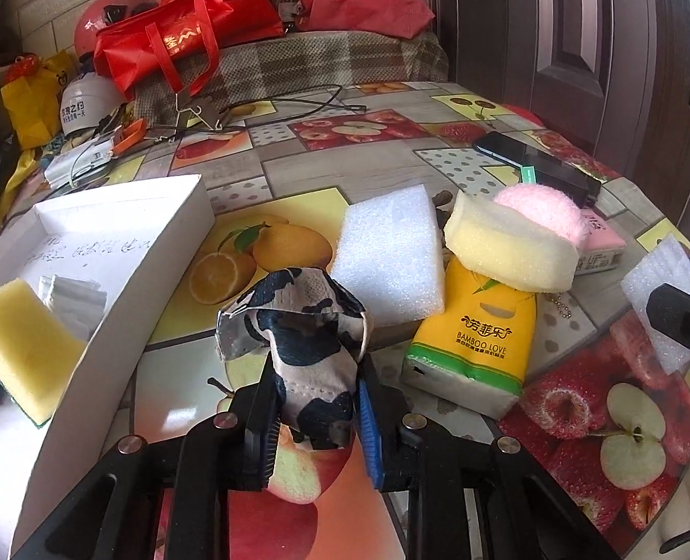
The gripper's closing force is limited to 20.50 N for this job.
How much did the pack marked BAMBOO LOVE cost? I can't tell its price from the photo.
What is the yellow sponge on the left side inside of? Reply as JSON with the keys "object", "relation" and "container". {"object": "yellow sponge", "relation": "in", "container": "white box"}
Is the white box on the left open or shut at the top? Open at the top
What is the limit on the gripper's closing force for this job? The closing force is limited to 20.50 N.
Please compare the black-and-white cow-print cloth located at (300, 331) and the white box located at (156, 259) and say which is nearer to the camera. The black-and-white cow-print cloth
